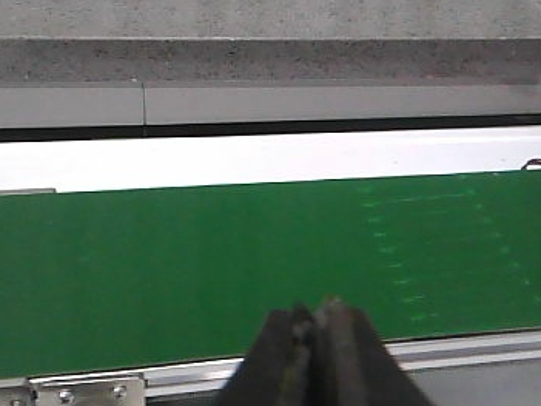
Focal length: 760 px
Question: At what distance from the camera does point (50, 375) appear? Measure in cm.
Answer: 36.9

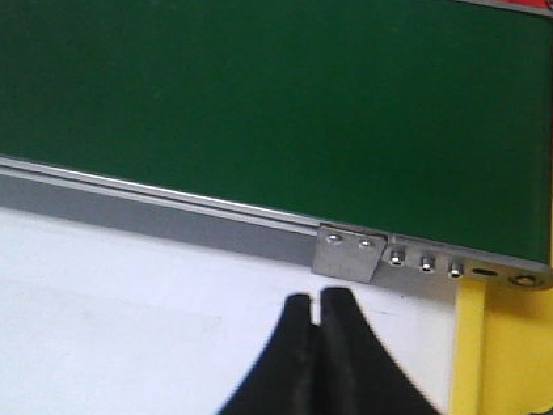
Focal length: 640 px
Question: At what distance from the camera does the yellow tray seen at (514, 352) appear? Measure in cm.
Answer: 34.3

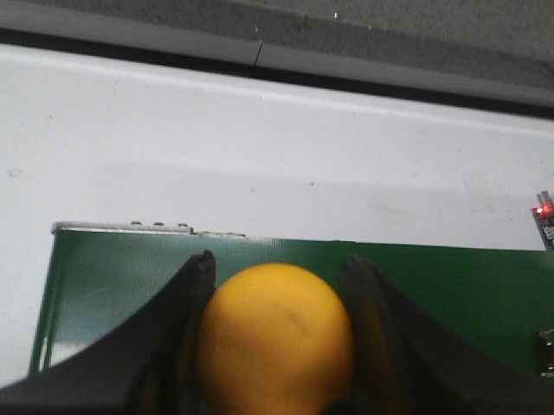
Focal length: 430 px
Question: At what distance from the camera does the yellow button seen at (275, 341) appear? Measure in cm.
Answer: 8.9

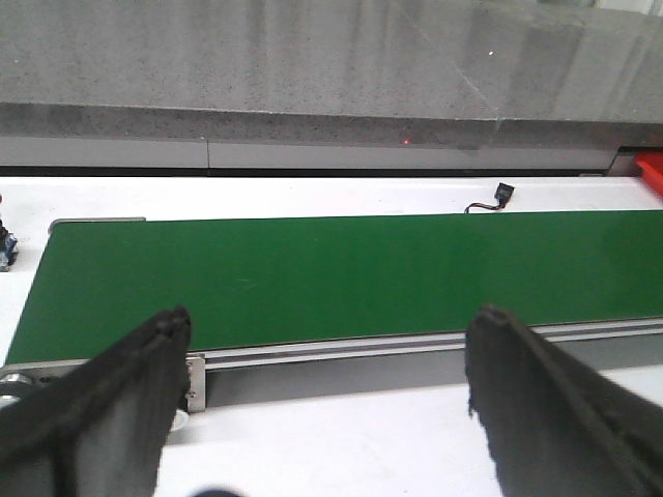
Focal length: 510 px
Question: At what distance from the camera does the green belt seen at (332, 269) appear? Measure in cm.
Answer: 44.8

